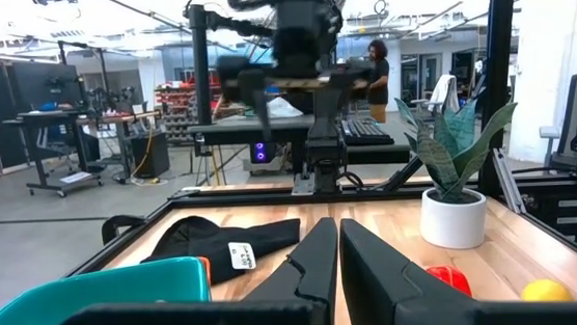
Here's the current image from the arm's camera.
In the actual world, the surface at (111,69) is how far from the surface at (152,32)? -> Straight line: 78.1 cm.
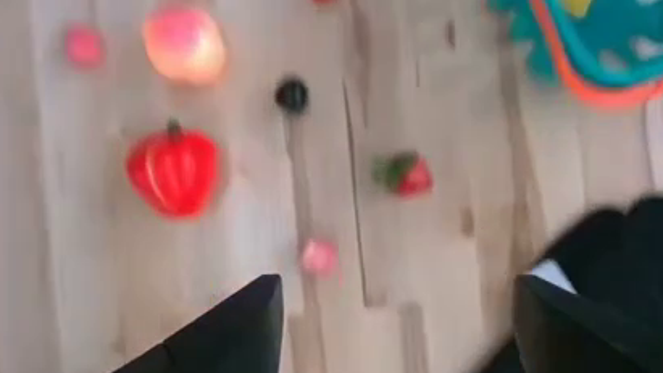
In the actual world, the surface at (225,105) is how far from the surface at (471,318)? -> Straight line: 24.3 cm.
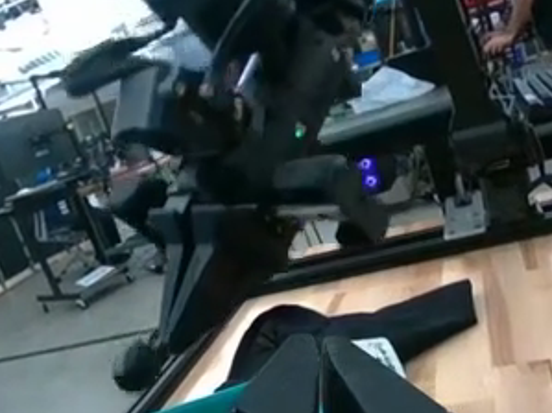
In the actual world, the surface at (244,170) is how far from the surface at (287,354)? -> Straight line: 21.7 cm.
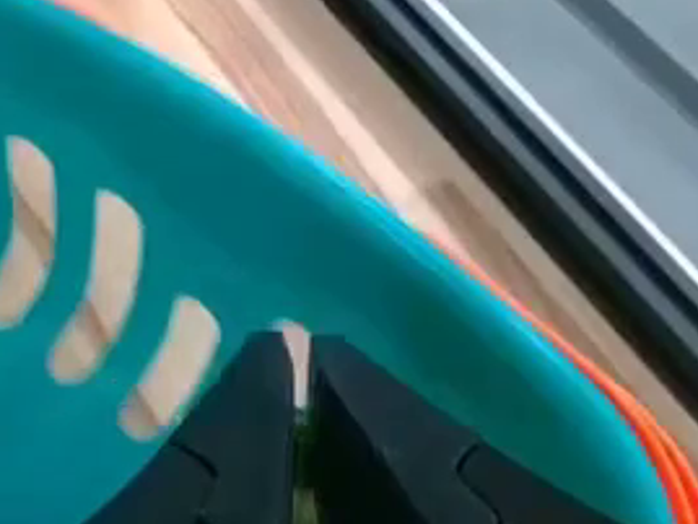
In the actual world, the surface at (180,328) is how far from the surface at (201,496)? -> Straight line: 15.4 cm.
